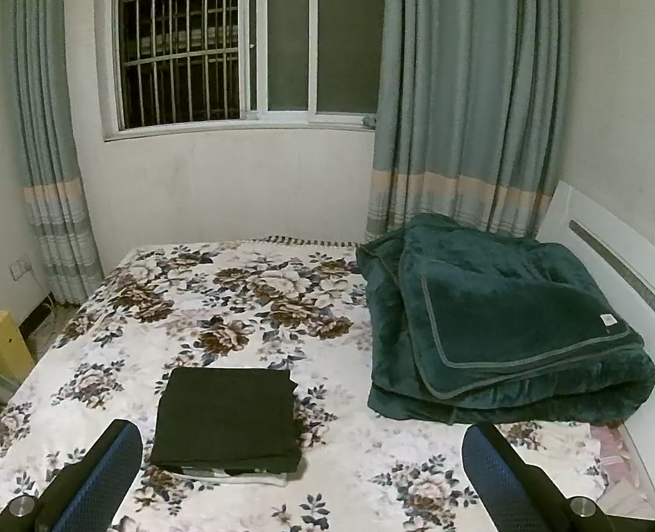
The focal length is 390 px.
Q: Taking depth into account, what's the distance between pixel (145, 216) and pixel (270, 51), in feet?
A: 3.8 feet
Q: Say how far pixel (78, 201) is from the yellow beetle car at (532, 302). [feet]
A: not in the image
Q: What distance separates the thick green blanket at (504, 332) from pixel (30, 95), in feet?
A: 8.1 feet
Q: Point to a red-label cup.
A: not in view
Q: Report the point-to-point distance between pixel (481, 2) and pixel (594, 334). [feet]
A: 5.1 feet
